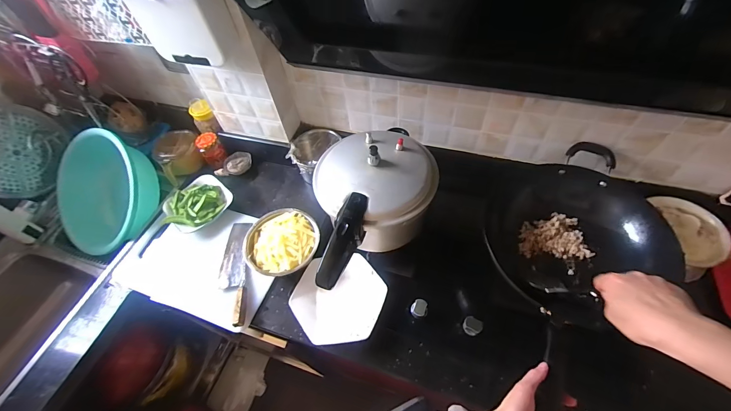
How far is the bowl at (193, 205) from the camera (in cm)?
94.1
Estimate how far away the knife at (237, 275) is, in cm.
82.6
